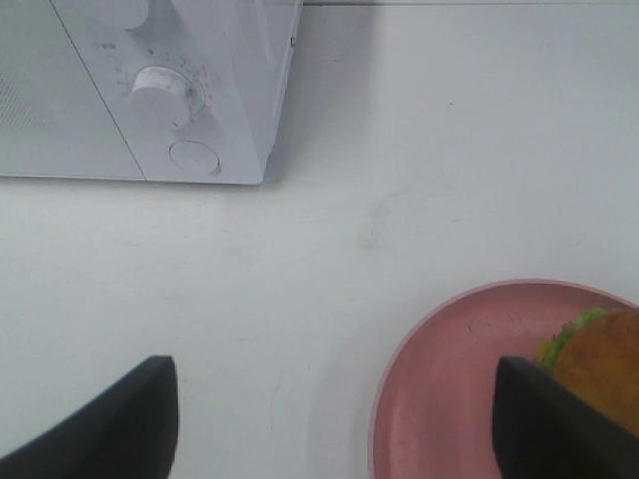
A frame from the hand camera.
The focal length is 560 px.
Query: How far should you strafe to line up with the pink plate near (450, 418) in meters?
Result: Should be 0.072 meters right.
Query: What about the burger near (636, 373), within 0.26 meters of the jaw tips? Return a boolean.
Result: true
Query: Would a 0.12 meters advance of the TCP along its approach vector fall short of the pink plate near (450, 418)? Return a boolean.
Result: true
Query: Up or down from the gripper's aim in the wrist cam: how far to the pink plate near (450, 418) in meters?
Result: 0.144 meters down in the wrist view.
